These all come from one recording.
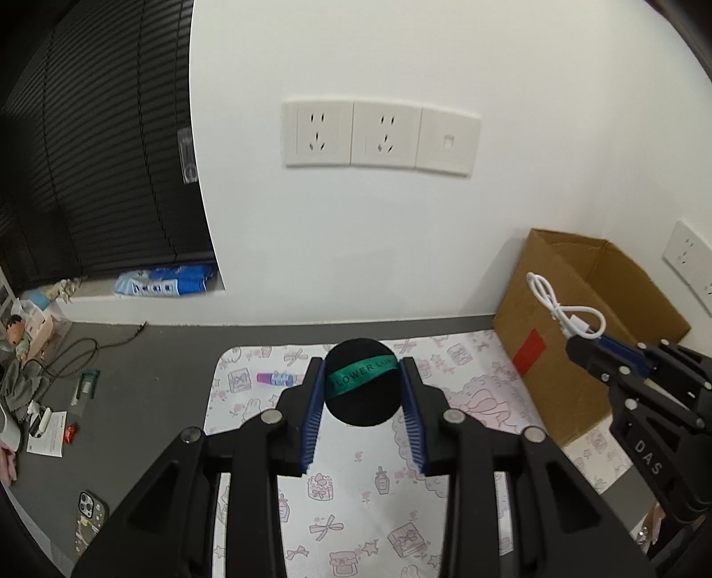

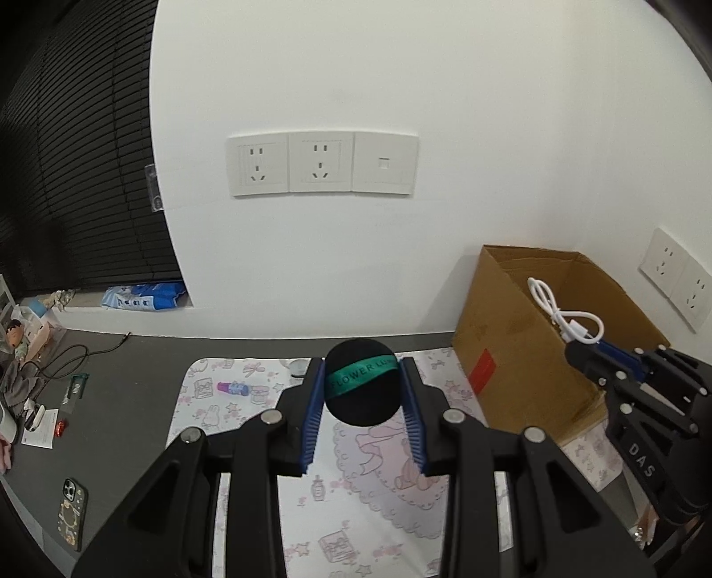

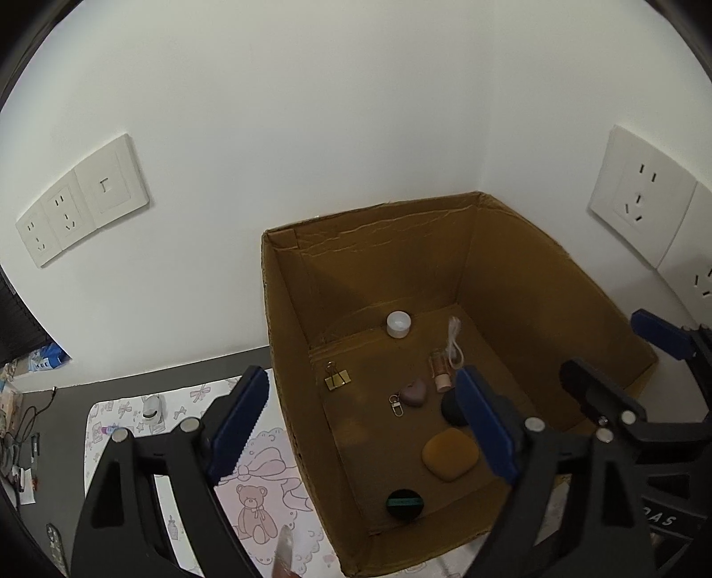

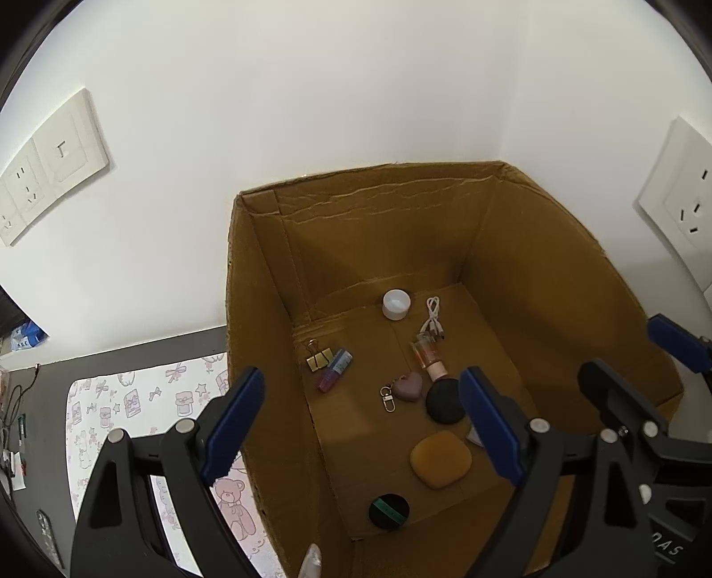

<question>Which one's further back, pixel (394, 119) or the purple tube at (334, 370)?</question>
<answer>The purple tube at (334, 370).</answer>
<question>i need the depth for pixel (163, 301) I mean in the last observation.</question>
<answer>Roughly 302mm.</answer>
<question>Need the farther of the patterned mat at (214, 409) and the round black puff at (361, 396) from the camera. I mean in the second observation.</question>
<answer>The patterned mat.</answer>
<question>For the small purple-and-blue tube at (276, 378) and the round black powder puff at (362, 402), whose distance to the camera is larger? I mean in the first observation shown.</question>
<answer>The small purple-and-blue tube.</answer>
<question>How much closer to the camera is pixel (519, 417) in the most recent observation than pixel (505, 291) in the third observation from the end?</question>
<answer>271mm.</answer>
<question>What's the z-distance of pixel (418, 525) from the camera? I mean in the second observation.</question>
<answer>Roughly 261mm.</answer>
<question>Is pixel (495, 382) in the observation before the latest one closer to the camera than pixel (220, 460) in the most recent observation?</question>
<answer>No.</answer>
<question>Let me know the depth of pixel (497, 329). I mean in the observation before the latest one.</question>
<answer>Roughly 364mm.</answer>
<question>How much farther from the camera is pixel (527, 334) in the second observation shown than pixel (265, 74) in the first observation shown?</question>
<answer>69mm.</answer>
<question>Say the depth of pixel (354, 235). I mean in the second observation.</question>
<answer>Roughly 406mm.</answer>
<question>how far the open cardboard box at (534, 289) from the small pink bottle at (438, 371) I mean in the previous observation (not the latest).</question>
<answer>Roughly 166mm.</answer>
